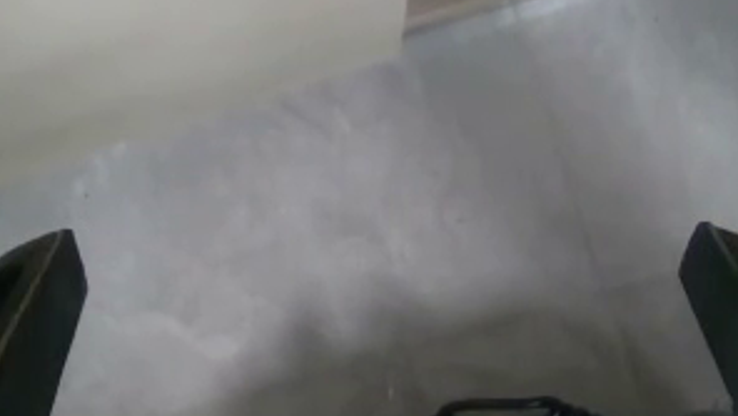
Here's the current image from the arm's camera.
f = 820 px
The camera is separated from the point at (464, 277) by 28.6 in.
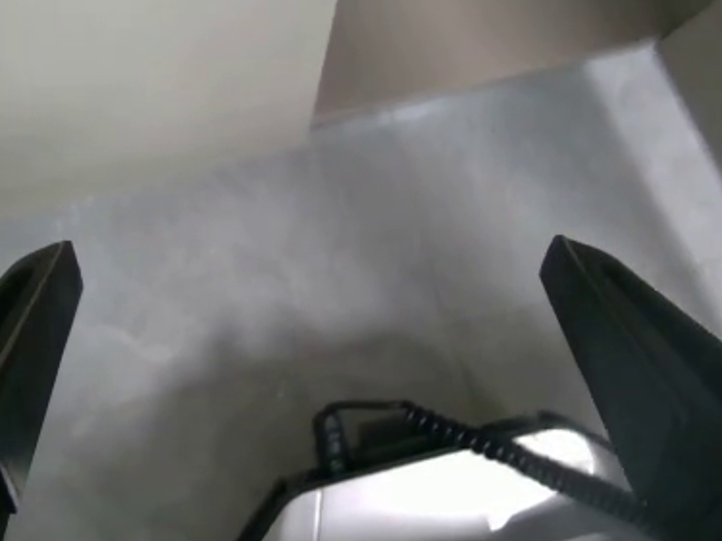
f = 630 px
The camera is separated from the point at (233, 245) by 28.9 in.
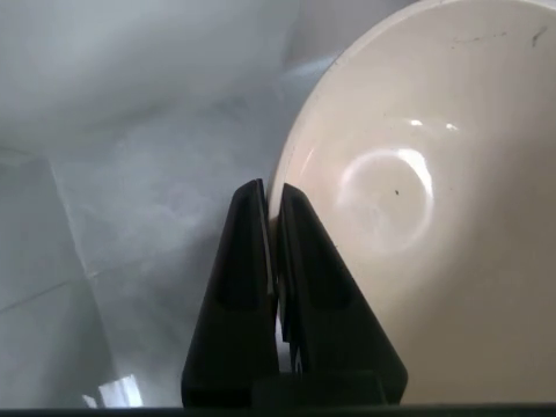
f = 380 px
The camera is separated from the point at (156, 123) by 27.3 in.
